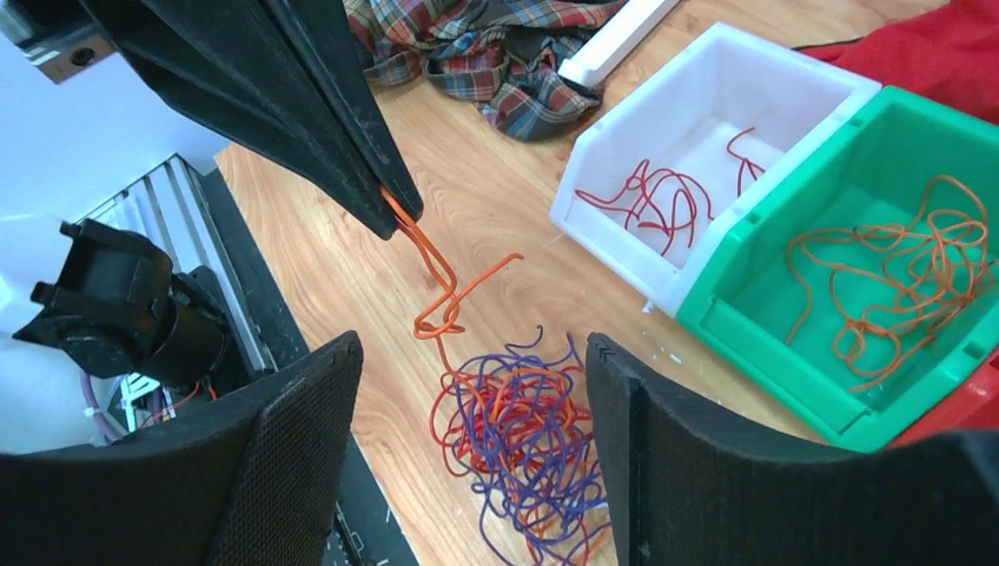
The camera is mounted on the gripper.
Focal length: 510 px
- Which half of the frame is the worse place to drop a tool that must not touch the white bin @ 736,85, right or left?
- right
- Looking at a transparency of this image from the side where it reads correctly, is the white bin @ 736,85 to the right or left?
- right
